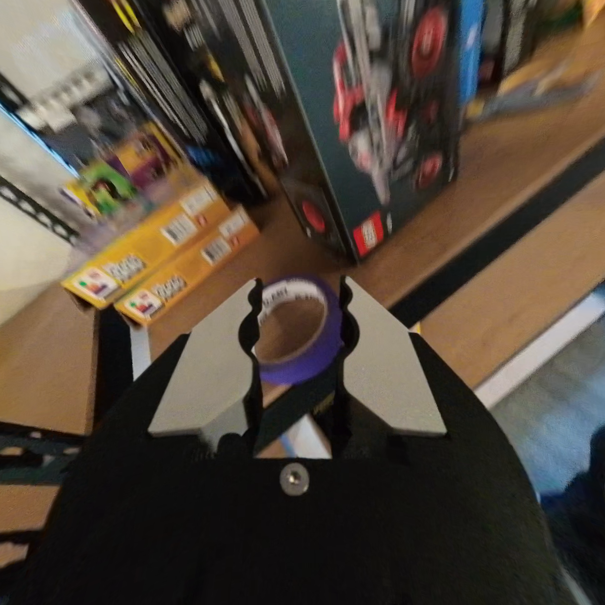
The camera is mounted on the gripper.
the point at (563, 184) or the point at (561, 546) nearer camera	The point at (563, 184).
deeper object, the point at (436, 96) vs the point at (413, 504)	The point at (436, 96).
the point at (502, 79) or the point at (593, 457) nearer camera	The point at (502, 79).
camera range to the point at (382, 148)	18.3 centimetres.
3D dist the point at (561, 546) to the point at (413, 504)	96.6 centimetres.
